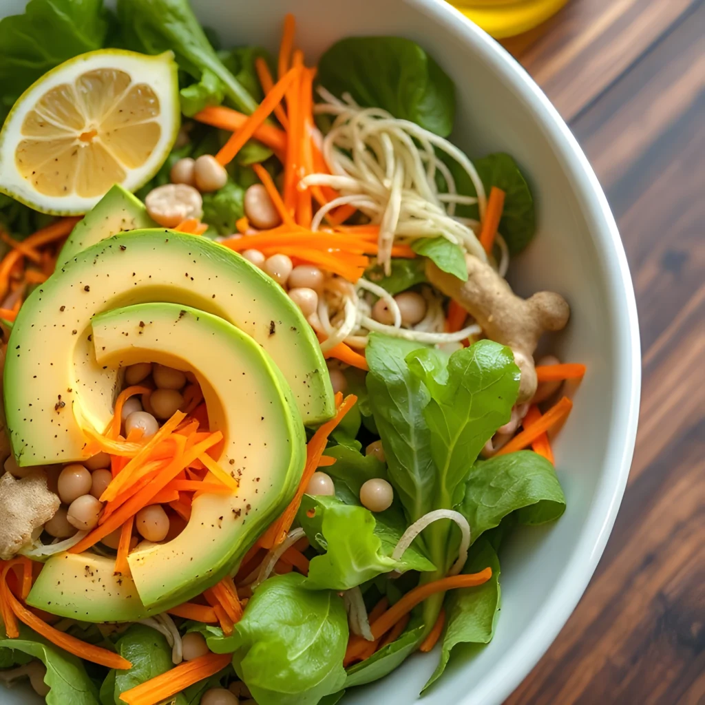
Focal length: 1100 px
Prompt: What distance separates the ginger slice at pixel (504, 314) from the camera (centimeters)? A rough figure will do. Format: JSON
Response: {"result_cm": 38}

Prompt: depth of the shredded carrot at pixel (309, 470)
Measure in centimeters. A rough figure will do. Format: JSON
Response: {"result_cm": 35}

